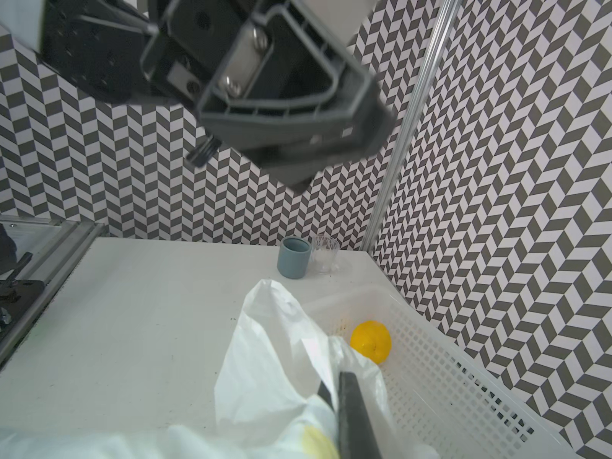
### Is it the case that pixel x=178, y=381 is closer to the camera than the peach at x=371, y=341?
yes

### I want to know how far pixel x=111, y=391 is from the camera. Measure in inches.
Around 13.1in.

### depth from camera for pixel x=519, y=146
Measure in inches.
It's roughly 17.5in from the lens.

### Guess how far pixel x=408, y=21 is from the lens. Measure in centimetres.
I'd say 61.1cm.

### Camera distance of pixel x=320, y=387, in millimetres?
85mm or so.

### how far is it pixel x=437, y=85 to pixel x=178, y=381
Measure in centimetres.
Close to 78.1cm.

